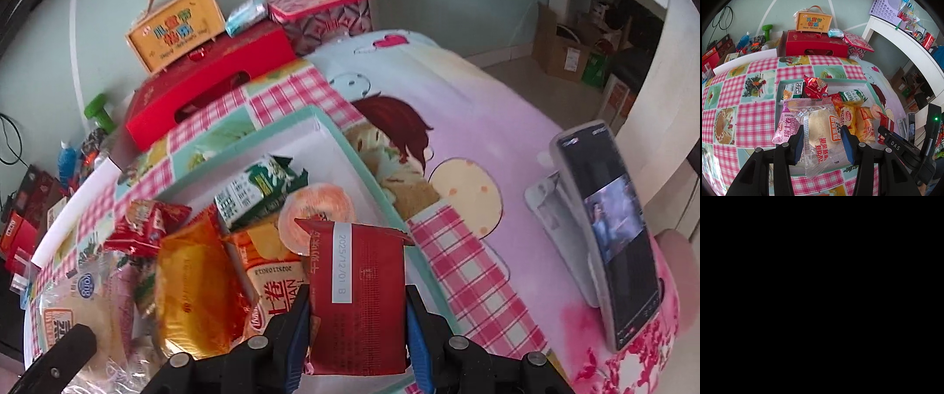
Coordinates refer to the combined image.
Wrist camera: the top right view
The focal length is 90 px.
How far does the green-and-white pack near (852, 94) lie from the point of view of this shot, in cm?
24.9 cm
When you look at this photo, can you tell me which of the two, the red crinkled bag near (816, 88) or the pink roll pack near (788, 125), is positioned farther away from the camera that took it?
The red crinkled bag
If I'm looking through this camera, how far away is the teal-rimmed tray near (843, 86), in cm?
29.5 cm
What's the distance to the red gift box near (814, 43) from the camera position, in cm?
37.9 cm
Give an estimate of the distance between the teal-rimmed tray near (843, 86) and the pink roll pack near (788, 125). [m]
0.215 m
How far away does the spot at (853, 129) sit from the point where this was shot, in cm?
17.0 cm
